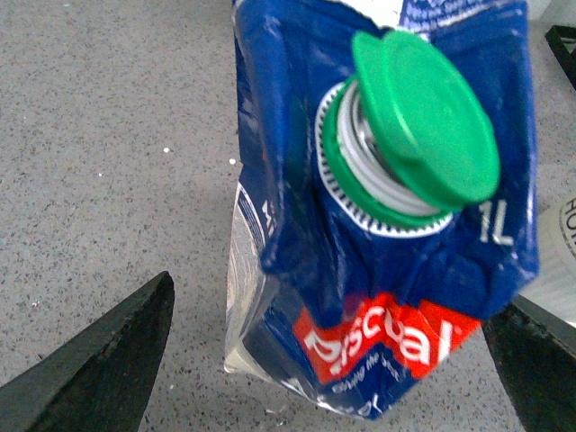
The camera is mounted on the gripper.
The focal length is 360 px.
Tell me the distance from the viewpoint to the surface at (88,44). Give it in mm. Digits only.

335

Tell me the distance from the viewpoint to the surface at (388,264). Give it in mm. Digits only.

66

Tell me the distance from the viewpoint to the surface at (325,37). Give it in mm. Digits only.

63

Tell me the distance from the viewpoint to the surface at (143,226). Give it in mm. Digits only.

250

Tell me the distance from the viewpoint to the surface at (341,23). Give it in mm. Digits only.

64

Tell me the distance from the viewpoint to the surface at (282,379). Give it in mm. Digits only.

104

